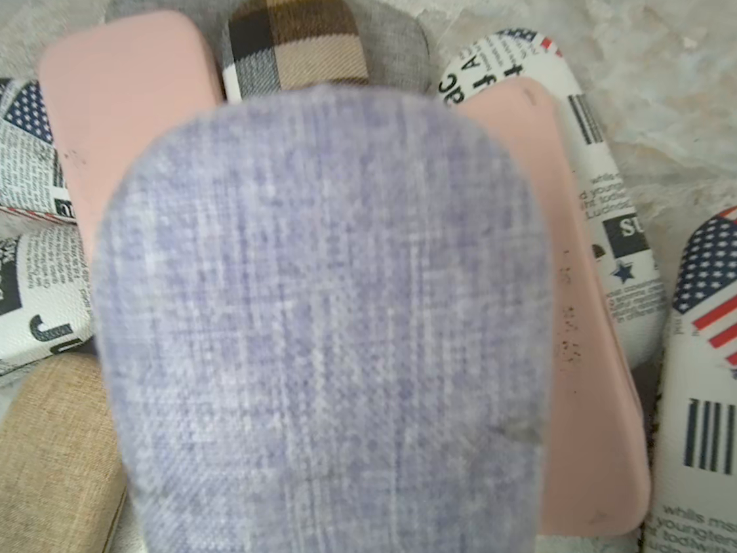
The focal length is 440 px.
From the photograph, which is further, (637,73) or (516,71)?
(637,73)

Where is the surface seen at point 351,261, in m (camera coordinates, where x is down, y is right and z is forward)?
(-0.001, -0.002, 0.052)

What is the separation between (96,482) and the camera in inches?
6.97

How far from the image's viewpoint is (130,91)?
0.187m

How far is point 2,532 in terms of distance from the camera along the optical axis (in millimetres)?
168

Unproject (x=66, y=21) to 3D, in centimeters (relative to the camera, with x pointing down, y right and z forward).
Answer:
(-14.3, -18.4, 27.3)

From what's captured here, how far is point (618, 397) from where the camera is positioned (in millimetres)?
160

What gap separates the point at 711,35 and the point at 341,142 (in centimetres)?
30.7

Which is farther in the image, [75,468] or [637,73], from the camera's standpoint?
[637,73]

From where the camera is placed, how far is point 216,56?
0.205 meters

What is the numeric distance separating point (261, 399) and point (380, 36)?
0.218 metres

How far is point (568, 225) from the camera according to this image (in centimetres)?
16.6

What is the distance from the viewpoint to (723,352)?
169 mm

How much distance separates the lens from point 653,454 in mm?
167

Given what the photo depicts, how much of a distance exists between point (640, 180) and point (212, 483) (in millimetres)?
262

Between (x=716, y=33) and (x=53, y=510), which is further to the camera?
(x=716, y=33)

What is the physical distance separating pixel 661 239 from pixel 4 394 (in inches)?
13.67

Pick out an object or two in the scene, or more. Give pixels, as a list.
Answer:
- lavender fabric glasses case (320, 349)
